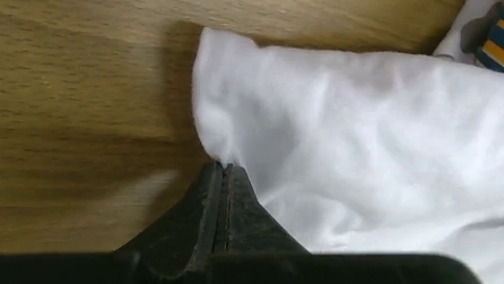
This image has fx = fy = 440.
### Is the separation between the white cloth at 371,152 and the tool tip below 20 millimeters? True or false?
False.

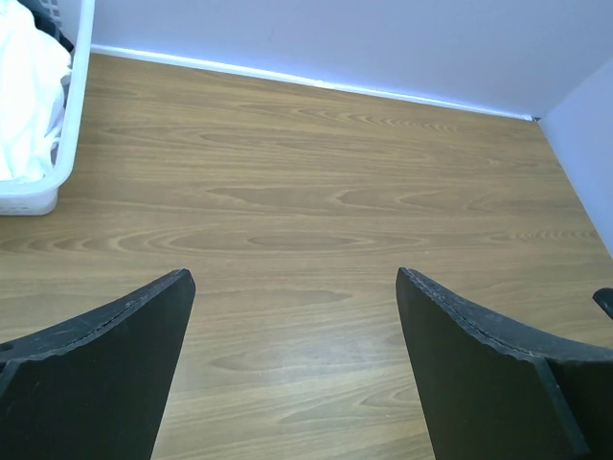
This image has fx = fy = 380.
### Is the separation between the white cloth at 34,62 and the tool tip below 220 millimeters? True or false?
False.

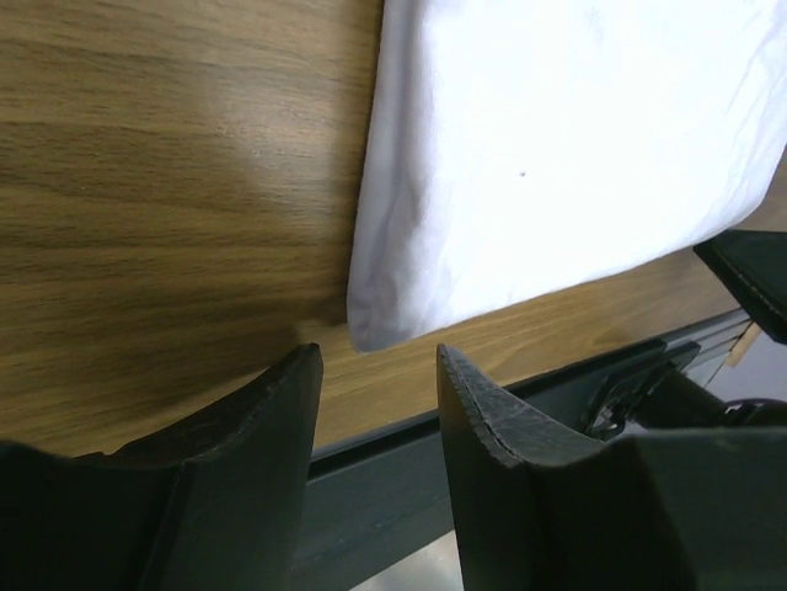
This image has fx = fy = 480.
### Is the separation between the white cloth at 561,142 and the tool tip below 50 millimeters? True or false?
False.

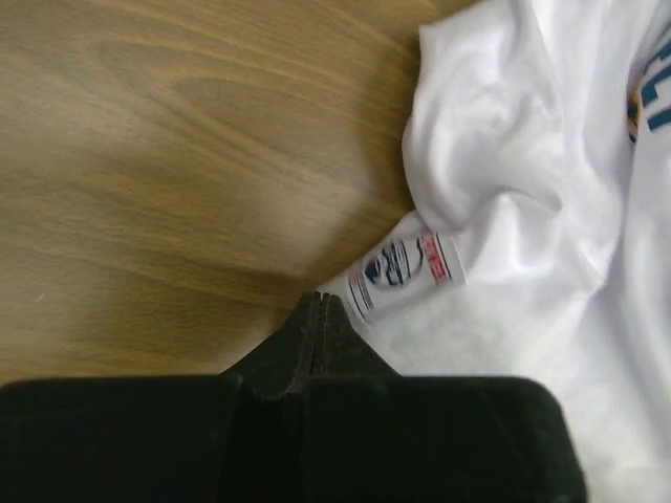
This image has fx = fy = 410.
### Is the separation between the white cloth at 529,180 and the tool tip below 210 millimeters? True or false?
True.

